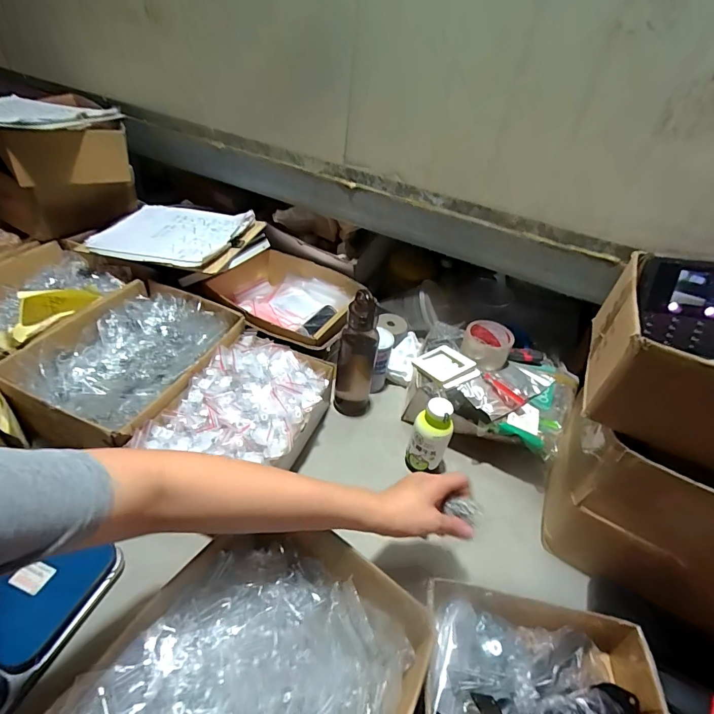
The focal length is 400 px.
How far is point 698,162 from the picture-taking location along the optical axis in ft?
1.757

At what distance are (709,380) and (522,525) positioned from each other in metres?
0.341

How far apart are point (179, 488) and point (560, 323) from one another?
104.0 cm

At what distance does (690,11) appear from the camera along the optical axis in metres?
0.470

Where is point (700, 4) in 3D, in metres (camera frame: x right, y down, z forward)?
(0.393, -0.404, 0.463)

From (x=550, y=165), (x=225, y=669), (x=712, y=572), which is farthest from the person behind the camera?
(x=550, y=165)

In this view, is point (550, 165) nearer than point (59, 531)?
No

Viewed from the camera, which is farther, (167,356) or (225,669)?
(167,356)

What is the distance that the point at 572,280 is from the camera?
2.227 ft

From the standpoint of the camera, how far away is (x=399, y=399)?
787 mm

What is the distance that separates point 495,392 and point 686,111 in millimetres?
451

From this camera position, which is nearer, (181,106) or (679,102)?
(679,102)

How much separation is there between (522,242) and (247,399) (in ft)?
1.701

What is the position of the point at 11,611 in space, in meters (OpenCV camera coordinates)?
(-0.385, 0.283, 0.450)

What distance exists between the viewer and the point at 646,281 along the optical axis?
1.796ft

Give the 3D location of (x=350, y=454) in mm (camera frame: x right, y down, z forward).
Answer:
(-11, 171, 708)

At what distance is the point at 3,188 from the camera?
2.678ft

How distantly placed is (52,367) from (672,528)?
0.901 metres

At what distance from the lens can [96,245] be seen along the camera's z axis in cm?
79.3

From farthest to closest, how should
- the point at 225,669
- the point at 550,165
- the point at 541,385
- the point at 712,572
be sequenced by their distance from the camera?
1. the point at 541,385
2. the point at 550,165
3. the point at 712,572
4. the point at 225,669

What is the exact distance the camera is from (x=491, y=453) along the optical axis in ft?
2.409

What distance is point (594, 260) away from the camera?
2.117 feet

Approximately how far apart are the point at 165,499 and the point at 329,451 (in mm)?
372
